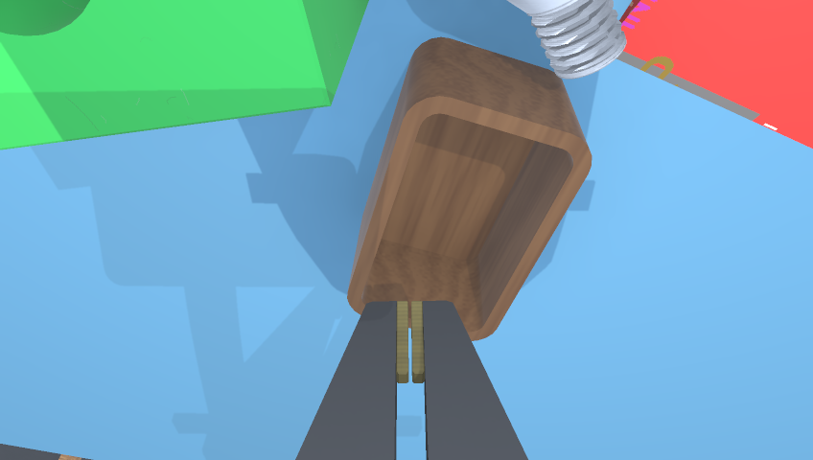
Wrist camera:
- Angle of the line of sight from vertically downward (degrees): 38°
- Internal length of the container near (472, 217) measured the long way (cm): 6.2 centimeters
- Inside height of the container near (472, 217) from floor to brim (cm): 3.1 centimeters
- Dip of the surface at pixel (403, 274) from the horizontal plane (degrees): 90°
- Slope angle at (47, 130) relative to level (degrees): 0°
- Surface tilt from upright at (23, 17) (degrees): 0°
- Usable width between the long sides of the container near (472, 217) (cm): 3.5 centimeters
